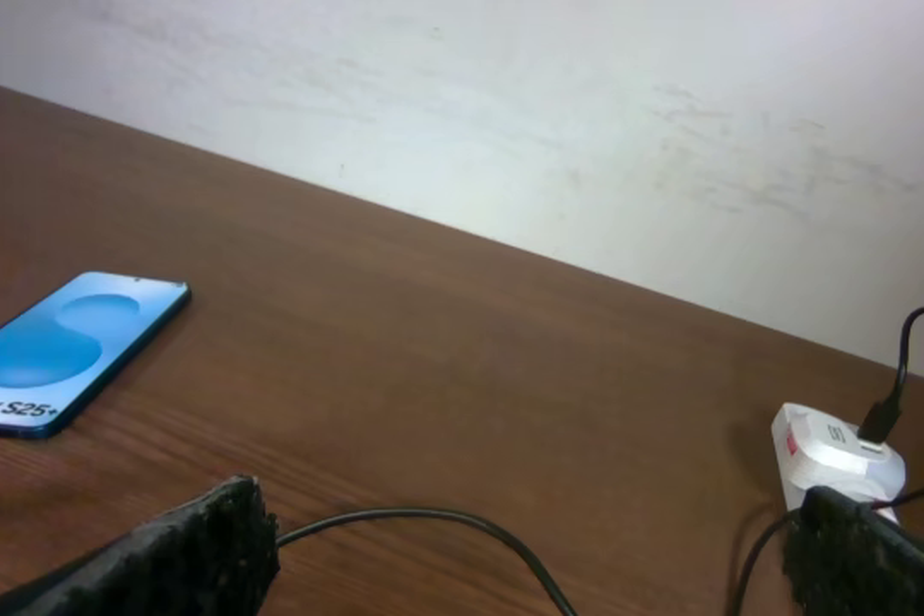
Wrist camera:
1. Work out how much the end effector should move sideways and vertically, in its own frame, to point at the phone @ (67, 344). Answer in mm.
It's 284 mm left and 88 mm down.
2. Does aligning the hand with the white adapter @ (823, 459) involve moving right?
yes
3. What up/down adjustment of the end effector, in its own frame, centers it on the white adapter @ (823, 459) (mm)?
Move the gripper 154 mm down.
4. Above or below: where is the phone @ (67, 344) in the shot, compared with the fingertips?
In the shot, the phone @ (67, 344) is above the fingertips.
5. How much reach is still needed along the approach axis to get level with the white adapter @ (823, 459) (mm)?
197 mm along the approach axis.
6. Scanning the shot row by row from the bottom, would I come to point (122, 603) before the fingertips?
Yes.
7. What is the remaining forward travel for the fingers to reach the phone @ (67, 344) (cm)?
That'd be 21.8 cm.
